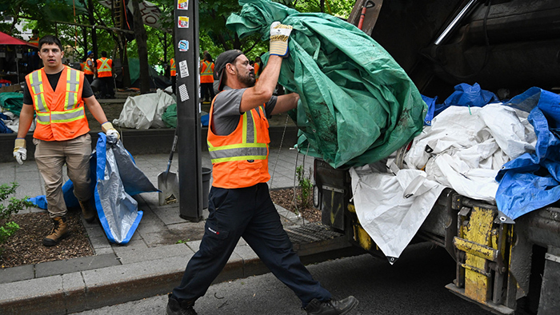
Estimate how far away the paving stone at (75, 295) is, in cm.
332.4
